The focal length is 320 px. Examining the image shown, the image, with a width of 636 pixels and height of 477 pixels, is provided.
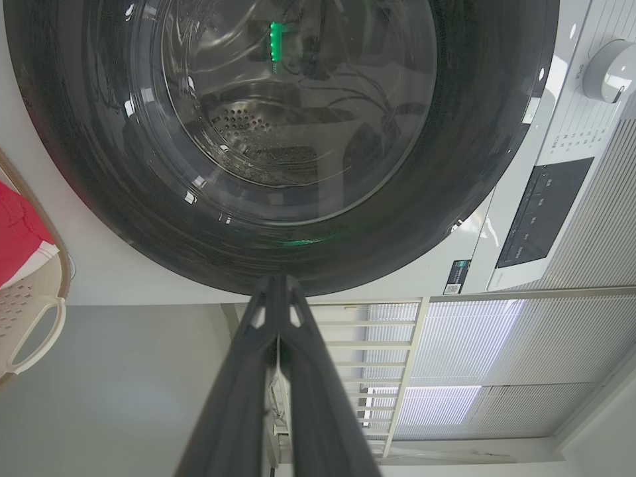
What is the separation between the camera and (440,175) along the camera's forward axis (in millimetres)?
373

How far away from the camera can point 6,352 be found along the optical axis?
35.5cm

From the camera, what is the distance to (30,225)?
358mm

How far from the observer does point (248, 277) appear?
428 millimetres

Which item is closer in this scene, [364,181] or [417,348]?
[364,181]

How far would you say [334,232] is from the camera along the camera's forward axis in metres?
0.435

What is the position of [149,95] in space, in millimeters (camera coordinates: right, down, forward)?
(-193, -166, 352)

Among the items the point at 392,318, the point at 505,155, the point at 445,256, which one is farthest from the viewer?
the point at 392,318

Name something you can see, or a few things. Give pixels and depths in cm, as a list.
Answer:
- railing (414, 346): 183.3 cm
- door (481, 132): 33.6 cm

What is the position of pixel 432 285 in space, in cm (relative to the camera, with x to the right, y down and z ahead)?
(17.5, 7.4, 51.7)

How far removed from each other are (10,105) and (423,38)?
0.471 meters

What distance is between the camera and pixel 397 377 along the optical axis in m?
1.992

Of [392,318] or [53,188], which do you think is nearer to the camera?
[53,188]

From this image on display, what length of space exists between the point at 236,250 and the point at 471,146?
302 millimetres

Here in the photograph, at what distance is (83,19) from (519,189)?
525mm

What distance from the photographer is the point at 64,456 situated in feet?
1.965

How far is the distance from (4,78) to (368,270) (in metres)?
0.495

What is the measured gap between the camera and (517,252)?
498 mm
